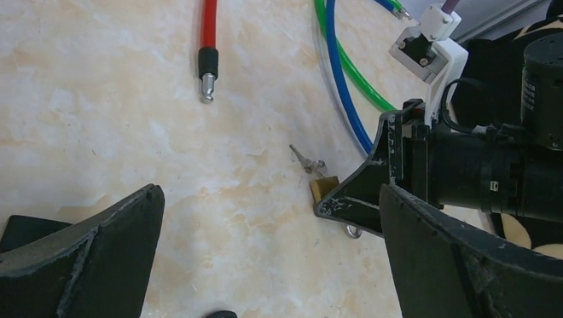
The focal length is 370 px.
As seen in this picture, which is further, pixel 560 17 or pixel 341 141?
pixel 560 17

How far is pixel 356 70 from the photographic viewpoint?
0.48m

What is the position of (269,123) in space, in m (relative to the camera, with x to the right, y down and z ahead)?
(-0.011, -0.034, 0.352)

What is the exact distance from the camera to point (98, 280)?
0.09 m

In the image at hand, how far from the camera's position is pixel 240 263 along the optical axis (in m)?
0.27

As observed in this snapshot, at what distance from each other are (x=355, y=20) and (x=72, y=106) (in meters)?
0.47

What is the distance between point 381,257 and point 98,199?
0.29 metres

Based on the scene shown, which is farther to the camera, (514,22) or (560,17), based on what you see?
(514,22)

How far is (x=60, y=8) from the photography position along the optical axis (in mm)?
245

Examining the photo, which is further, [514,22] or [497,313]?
[514,22]

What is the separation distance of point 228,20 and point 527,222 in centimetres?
55.5

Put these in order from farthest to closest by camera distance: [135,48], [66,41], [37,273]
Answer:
[135,48]
[66,41]
[37,273]

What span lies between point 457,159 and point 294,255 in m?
0.15

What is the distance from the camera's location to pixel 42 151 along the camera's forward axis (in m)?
0.21

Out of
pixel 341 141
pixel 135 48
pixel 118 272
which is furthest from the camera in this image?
pixel 341 141

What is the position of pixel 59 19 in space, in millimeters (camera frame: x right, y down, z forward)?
(-152, -95, 242)

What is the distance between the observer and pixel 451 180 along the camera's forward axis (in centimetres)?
26.4

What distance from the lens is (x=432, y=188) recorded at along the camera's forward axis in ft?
0.90

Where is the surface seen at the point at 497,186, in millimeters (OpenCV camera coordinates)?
(143, 18, 248)

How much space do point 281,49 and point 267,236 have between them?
0.704ft

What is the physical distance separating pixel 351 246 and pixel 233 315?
157mm

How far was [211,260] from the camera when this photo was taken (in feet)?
0.85

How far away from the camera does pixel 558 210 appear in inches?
9.12
